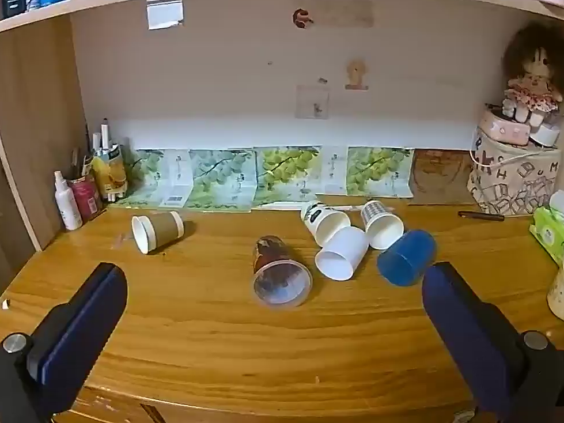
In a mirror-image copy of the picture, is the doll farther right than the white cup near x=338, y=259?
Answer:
no
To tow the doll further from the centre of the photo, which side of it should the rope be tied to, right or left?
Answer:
right
